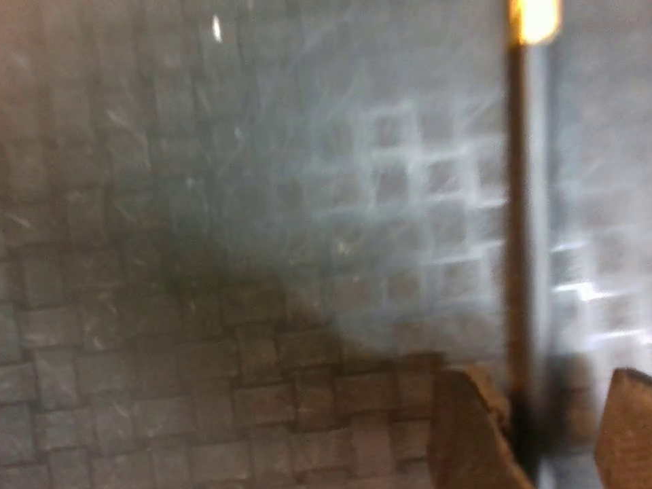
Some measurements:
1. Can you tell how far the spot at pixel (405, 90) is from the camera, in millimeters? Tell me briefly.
The camera is 127 mm from the spot at pixel (405, 90).
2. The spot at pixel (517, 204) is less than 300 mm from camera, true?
yes
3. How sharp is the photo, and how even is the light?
The photo is blurry, with a bright glare on the right and a darker shadowed area toward the lower left.
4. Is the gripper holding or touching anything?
A thin, dark rod runs down between the gripper's two jaws, but it isn't clear whether they are touching it.
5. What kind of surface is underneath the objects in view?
A greyish surface with a woven, basket-like pattern lies underneath them.
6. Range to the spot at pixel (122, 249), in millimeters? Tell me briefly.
Approximately 125 mm.
